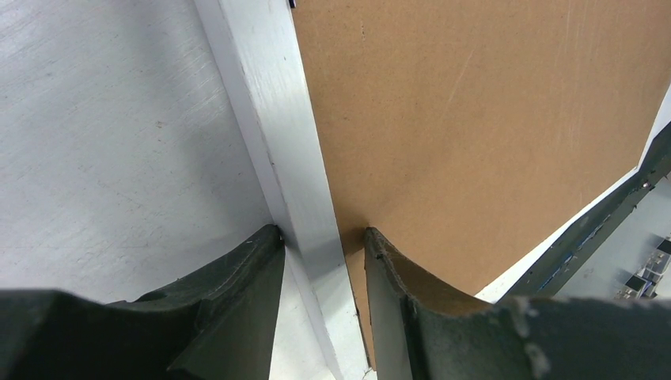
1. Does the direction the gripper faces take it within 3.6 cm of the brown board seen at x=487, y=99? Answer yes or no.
No.
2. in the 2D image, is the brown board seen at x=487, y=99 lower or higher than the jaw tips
Higher.
